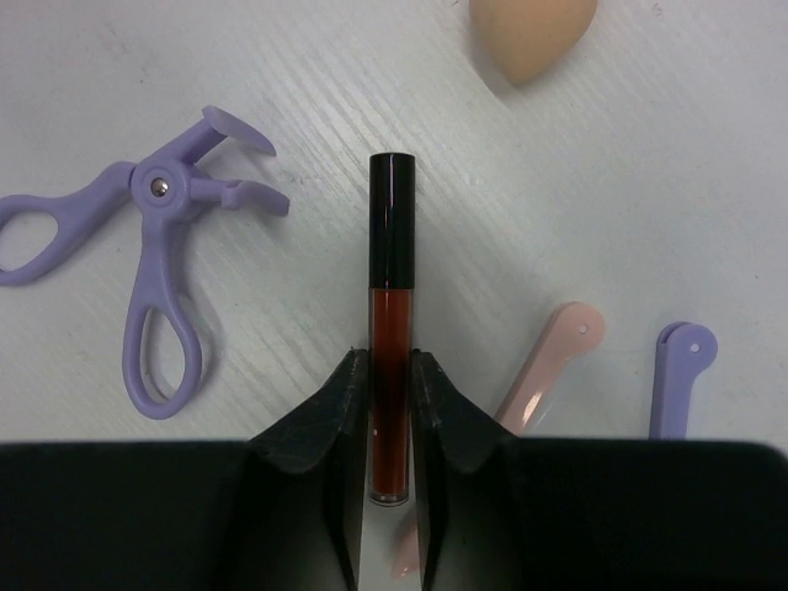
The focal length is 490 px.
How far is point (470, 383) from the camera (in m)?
0.151
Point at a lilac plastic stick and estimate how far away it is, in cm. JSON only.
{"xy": [685, 345], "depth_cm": 14.7}
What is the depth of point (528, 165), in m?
0.144
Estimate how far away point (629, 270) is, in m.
0.146
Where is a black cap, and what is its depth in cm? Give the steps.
Location: (392, 171)
Endpoints: (392, 153), (392, 288)
Span in pixels = 288 − 153 = 135 px
Real span ≈ 3.8 cm
Distance = focal length × real span ÷ span in pixels = 490 × 3.8 ÷ 135 = 13.8 cm
